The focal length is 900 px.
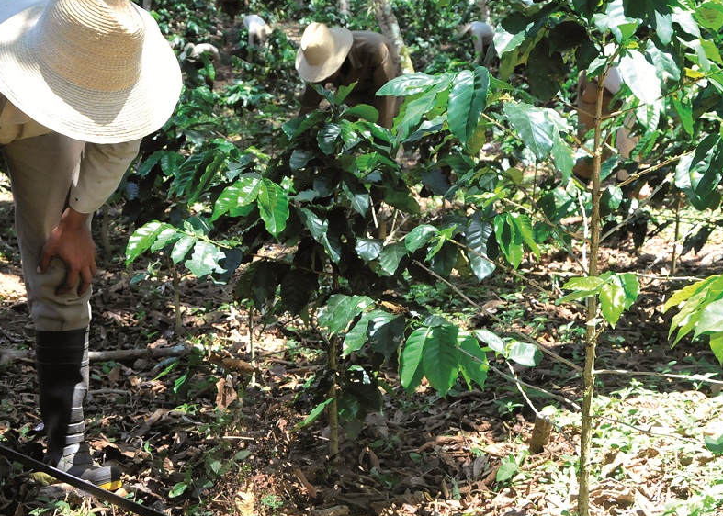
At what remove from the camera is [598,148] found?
2.21 m

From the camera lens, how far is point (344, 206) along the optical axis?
2957 millimetres

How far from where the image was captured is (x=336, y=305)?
242 cm

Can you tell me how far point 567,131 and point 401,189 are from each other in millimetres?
786

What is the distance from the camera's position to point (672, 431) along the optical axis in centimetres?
330

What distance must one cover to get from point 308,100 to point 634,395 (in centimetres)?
240

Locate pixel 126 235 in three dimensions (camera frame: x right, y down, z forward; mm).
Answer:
(-1608, -154, 6173)

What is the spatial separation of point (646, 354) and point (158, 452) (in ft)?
7.91

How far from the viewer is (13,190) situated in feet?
9.42

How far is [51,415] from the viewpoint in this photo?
2991 millimetres

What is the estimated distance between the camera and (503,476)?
3.13 metres

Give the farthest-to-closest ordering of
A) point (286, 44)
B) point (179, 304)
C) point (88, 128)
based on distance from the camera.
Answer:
point (286, 44) > point (179, 304) > point (88, 128)

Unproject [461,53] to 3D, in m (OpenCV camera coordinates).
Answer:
(1.65, -3.36, 14.73)

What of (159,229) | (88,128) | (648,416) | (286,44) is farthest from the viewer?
(286,44)

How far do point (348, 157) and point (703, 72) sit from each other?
1.08 metres

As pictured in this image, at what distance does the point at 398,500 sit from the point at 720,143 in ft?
5.43

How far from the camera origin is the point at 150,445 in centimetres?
340

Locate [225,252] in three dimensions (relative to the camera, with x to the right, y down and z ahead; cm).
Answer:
(-45, -2, 298)

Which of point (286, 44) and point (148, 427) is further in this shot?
point (286, 44)

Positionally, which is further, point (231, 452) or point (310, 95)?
point (310, 95)

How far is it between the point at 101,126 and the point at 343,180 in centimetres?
80

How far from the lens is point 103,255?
5.62m

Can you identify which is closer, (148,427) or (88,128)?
(88,128)
